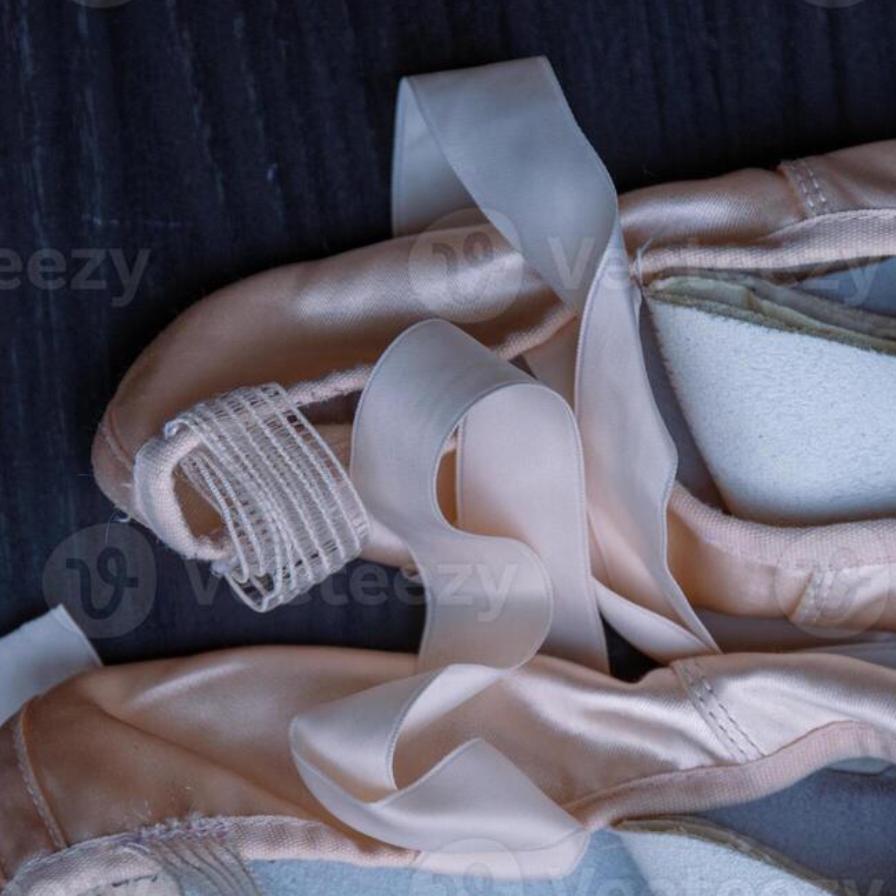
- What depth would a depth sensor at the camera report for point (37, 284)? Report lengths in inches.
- 13.2 inches
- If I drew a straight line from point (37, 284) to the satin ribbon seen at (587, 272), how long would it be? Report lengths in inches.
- 3.9 inches
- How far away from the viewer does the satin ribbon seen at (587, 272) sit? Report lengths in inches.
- 11.8 inches
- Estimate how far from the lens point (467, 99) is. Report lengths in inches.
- 12.6 inches
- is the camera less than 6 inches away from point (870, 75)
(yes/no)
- no
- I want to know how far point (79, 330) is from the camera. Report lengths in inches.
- 13.2 inches
